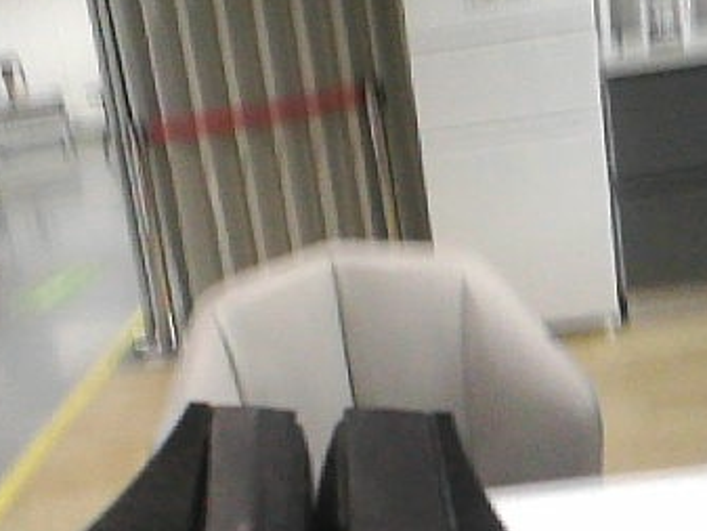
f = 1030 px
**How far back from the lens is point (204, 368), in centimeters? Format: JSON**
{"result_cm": 116.3}

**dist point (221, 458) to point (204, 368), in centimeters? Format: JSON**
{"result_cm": 107.7}

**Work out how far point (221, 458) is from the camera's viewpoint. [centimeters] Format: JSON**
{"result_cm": 10.2}

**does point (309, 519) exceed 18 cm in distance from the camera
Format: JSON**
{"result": false}

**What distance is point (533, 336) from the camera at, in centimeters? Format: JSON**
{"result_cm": 116.3}

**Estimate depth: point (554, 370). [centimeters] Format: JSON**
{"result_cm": 113.3}

